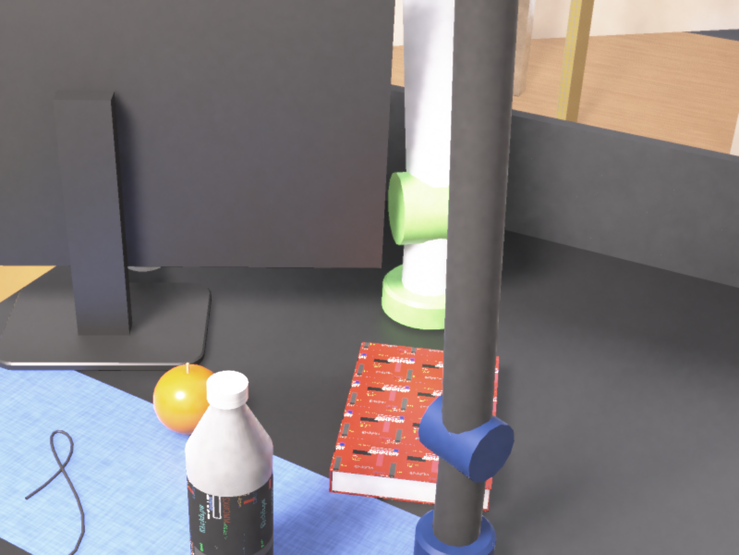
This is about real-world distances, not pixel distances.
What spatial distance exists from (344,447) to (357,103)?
344 mm

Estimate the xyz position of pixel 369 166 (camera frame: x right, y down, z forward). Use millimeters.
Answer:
(0, -115, 1158)

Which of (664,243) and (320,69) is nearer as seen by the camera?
(320,69)

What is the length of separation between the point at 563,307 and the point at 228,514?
0.602 meters

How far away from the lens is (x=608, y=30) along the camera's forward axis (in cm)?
495.6

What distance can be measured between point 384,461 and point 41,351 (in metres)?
0.405

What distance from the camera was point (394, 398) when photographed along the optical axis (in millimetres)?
1107

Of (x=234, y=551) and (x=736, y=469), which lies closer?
(x=234, y=551)

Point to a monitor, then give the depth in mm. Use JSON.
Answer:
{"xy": [181, 161], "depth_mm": 1143}

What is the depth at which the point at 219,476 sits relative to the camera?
825 millimetres

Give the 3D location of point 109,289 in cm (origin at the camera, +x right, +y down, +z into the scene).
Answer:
(-27.6, 1.3, 118.4)

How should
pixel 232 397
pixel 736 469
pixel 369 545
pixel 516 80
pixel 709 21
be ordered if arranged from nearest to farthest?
pixel 232 397
pixel 369 545
pixel 736 469
pixel 516 80
pixel 709 21

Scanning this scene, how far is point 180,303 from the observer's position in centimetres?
127.4

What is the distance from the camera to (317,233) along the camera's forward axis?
3.918ft

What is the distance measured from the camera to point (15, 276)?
217.4cm

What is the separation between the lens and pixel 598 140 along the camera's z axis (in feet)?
4.509

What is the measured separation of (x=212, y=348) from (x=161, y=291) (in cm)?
12.2

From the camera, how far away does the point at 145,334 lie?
3.992 feet
